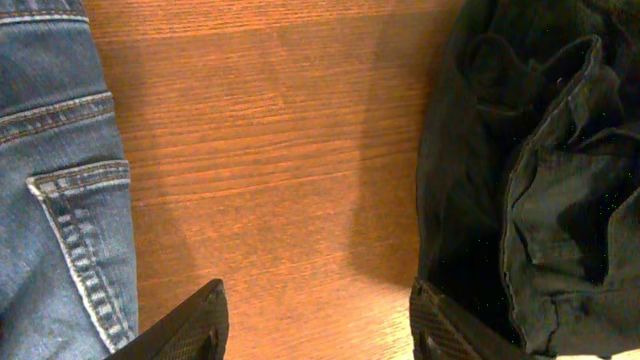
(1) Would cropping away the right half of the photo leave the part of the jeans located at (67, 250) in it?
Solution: yes
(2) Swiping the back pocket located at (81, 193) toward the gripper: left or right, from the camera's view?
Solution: right
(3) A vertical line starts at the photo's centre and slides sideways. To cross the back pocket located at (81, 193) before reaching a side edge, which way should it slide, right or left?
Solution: left
